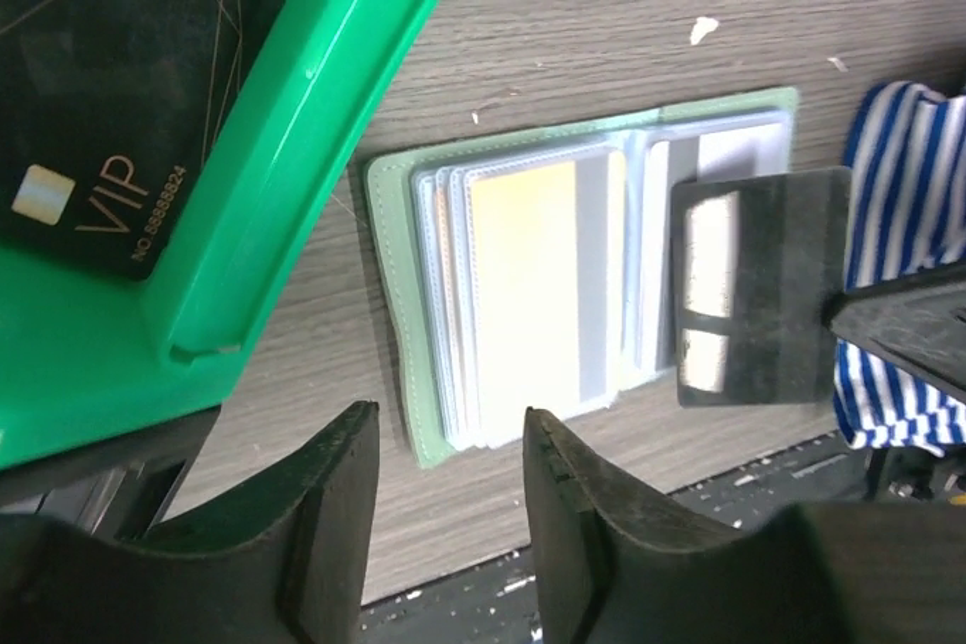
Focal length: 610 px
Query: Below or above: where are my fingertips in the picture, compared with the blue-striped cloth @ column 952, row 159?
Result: Below
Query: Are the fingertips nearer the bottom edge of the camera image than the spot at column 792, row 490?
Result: No
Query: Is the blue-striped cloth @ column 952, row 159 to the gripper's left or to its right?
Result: Right
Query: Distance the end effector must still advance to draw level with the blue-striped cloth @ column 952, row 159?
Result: Approx. 4.4 in
